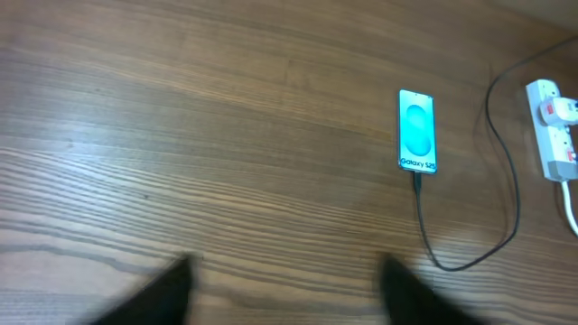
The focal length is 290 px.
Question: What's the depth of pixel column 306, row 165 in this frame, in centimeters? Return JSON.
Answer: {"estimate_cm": 43.3}

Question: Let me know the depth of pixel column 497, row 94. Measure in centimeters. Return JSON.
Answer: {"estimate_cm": 57.6}

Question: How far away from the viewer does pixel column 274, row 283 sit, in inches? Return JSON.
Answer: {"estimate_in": 14.9}

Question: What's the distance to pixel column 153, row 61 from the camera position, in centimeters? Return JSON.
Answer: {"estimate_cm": 41.7}

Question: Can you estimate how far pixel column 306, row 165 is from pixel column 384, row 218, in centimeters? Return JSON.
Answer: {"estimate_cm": 14.3}

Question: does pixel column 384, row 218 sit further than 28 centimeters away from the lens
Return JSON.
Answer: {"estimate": true}

